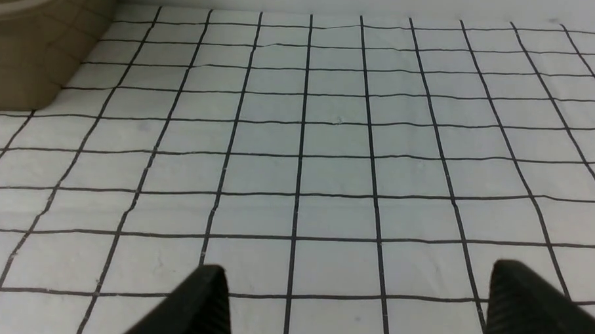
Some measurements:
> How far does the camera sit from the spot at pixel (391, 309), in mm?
Approx. 294 mm
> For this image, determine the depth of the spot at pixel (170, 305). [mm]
Approx. 99 mm
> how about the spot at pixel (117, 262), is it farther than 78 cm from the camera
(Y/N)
N
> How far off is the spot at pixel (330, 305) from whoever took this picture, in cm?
Approx. 29.7 cm
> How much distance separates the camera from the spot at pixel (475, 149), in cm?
Approx. 39.8 cm
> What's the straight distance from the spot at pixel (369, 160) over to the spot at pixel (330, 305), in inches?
Approx. 4.8 in
